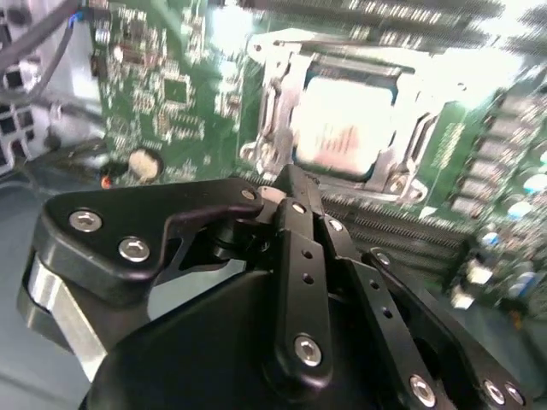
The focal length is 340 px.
Prompt: Tell me how far into the scene the spot at (242, 370) sits, measured from the camera. Give it in centimeters. Round it.
Response: 6 cm

Prompt: How far is the spot at (370, 299) from me, looking through this camera? Give it in centimeters. Round it.
Response: 9 cm

Prompt: how far away is the spot at (370, 299) from the spot at (242, 370)
Give it in centimeters. Round it.
Response: 4 cm

Prompt: In this picture, how far from the camera is the spot at (368, 374)? Give it in centimeters. Round it.
Response: 7 cm

Prompt: How far back from the lens is the spot at (415, 136)? Give it in centimeters. Round it.
Response: 16 cm

Prompt: How far from the spot at (432, 100) is the spot at (368, 374)? Give it in centimeters. Round it.
Response: 12 cm

Prompt: Which is farther from the spot the photo was taken from, the spot at (124, 16) or the spot at (432, 100)?
Response: the spot at (124, 16)

Prompt: Depth estimate for the spot at (308, 59), please. Give it in centimeters. Round it.
Response: 16 cm

